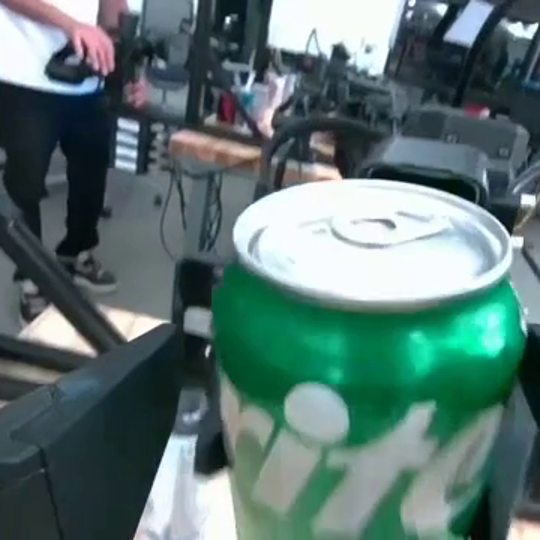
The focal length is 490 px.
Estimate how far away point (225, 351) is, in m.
0.09
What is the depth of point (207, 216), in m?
1.49
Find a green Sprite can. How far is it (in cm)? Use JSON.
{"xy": [365, 375], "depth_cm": 7.9}
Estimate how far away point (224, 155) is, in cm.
136.0
